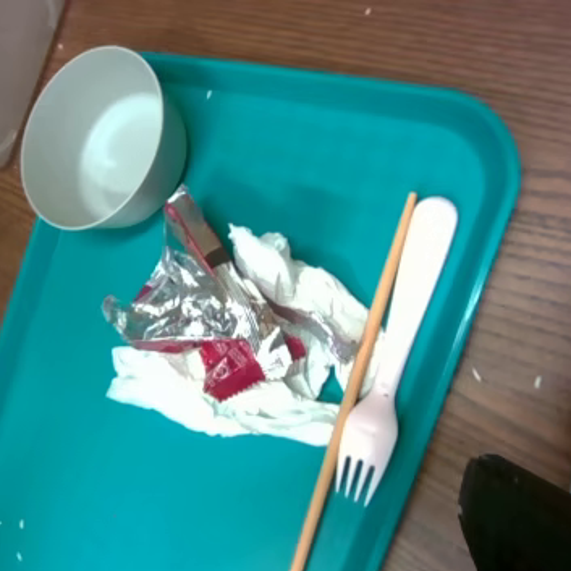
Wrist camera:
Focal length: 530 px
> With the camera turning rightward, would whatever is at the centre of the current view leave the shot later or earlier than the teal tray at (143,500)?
Later
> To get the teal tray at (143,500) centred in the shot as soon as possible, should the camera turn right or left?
Left
